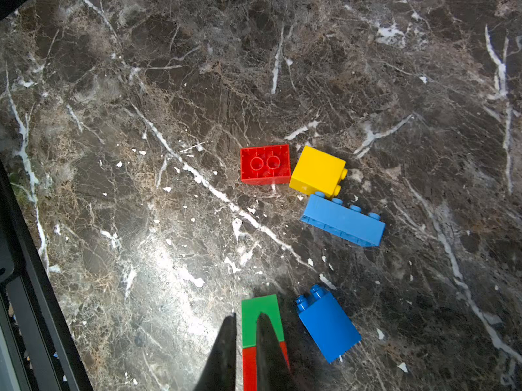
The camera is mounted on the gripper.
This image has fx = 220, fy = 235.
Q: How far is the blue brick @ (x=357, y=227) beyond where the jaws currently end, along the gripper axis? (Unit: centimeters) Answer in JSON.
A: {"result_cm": 9.3}
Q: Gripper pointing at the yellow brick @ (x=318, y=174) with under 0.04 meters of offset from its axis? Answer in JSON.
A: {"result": false}
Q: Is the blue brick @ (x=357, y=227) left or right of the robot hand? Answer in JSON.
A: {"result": "right"}
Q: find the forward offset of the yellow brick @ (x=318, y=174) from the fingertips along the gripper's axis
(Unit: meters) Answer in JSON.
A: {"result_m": 0.123}
